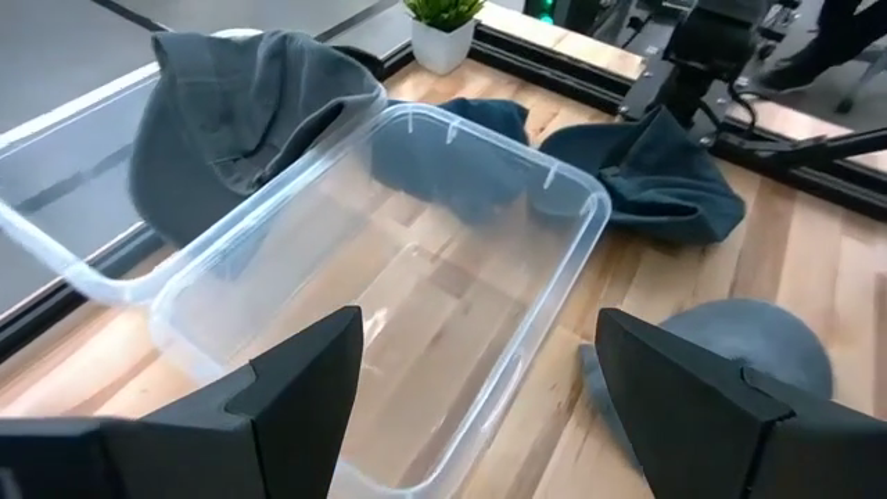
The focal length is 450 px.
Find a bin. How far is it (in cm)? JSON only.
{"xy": [416, 264], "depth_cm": 45.0}
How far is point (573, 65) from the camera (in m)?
0.650
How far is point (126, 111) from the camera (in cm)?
35.9
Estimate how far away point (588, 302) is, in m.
0.438
